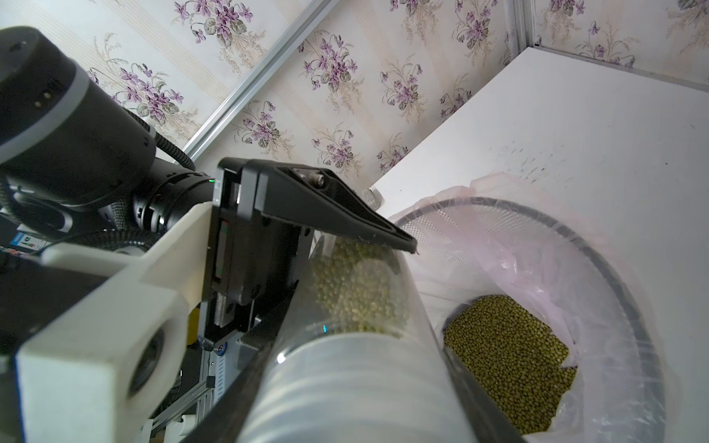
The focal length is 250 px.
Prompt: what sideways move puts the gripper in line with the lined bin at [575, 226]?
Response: 160 mm to the right

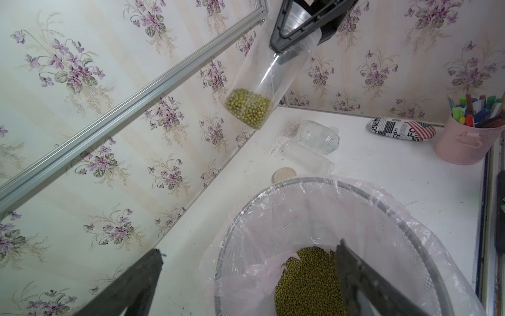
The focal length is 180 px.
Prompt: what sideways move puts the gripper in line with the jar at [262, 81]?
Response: 16 mm to the right

